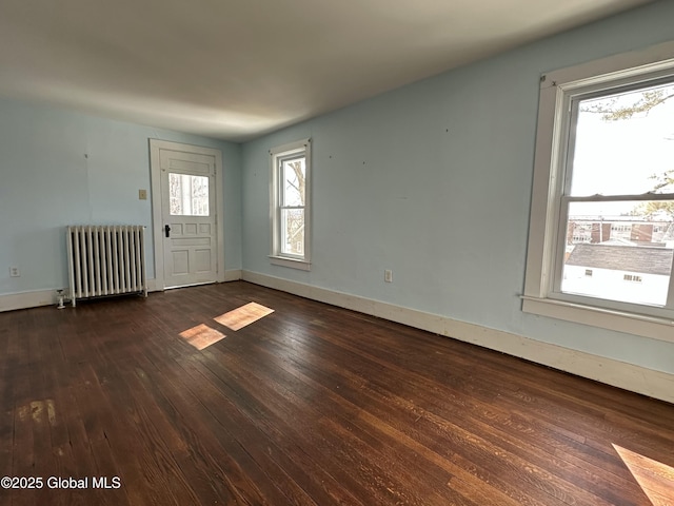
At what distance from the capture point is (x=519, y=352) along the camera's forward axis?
258cm

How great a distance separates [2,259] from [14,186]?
2.87ft

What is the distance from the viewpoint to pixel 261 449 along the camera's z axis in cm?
154

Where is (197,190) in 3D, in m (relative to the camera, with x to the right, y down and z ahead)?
(-2.31, -1.04, 5.23)

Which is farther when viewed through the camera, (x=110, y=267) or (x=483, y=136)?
(x=110, y=267)

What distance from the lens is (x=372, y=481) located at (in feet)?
4.45

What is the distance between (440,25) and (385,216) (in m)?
1.76

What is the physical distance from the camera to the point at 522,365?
2.48 metres

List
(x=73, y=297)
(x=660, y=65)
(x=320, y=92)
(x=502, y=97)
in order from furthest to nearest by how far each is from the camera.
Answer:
(x=73, y=297), (x=320, y=92), (x=502, y=97), (x=660, y=65)

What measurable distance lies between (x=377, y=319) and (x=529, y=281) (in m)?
1.59

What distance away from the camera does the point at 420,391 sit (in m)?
2.09

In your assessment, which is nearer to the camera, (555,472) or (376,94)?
(555,472)

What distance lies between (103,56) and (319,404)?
10.4 feet

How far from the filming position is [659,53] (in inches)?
75.9

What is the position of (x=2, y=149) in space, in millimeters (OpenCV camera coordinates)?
(-3823, -1186, 3615)

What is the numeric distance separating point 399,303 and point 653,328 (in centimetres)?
194

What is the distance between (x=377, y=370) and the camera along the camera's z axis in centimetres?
238

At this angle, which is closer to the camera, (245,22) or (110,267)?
(245,22)

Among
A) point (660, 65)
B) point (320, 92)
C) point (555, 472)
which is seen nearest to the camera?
point (555, 472)

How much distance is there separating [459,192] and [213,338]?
8.67 feet

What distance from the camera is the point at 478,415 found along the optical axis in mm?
1831

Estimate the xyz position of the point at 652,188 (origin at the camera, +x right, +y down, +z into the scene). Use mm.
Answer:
(2046, -420, 2051)

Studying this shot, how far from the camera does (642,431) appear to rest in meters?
1.71
